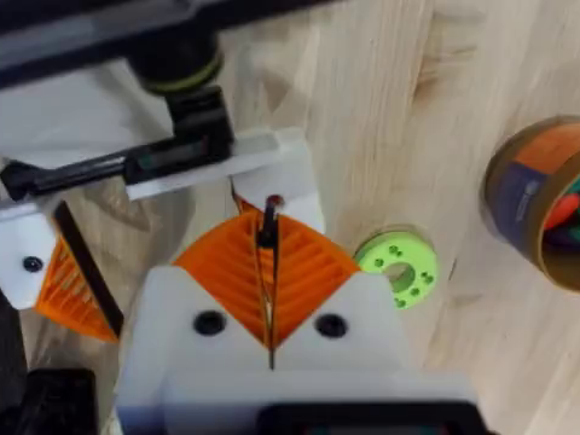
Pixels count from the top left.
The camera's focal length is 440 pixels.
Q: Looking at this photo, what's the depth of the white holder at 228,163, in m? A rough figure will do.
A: 0.20 metres.
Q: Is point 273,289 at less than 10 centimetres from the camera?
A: Nope.
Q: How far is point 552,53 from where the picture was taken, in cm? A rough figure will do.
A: 40 centimetres.
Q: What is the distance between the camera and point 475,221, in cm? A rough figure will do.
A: 47 centimetres.
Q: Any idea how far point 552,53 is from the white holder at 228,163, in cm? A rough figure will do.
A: 35 centimetres.
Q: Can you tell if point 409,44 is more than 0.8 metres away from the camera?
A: Nope.
